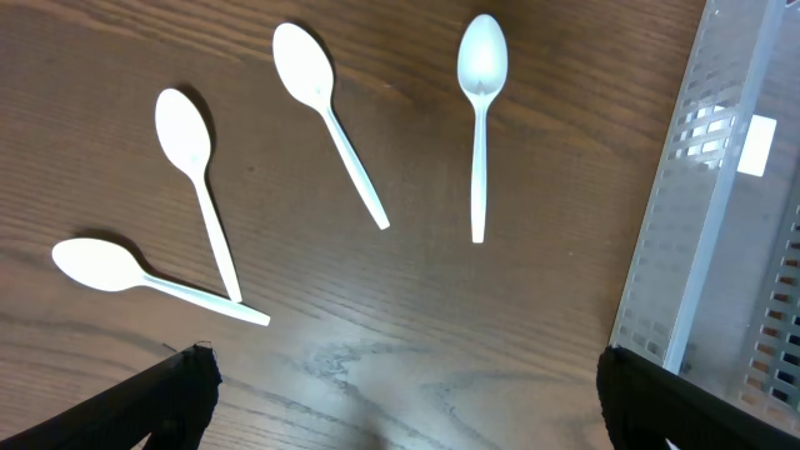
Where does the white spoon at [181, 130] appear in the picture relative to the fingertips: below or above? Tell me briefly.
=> In the picture, the white spoon at [181, 130] is above the fingertips.
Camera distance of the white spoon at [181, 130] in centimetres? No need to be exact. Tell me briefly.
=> It's about 31cm away.
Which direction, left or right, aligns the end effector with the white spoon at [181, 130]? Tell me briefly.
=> That's left.
